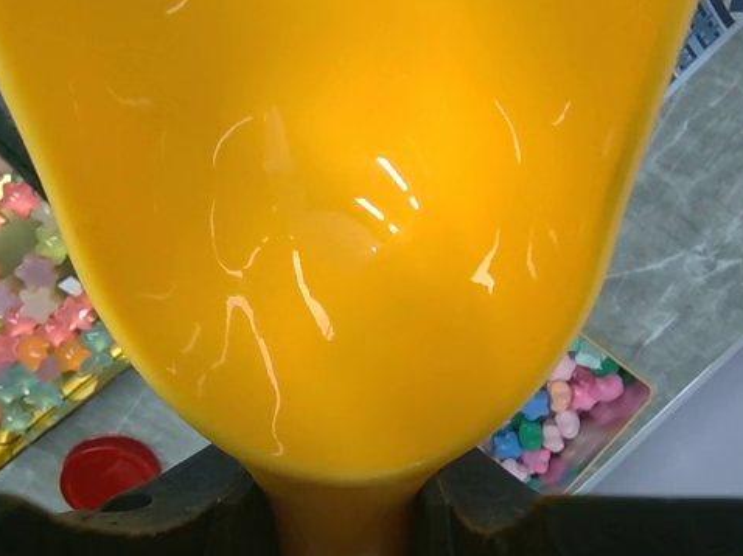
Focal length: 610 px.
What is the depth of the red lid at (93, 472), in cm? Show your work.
Actual span ~ 6.4 cm
Endpoints: (61, 490), (146, 444)
Apparent span = sqrt((146 - 61)**2 + (490 - 444)**2) = 97 px
Distance = focal length * actual span / apparent span = 610 * 6.4 / 97 = 40.2 cm
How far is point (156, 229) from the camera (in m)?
0.066
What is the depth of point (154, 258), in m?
0.067
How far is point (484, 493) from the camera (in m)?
0.079
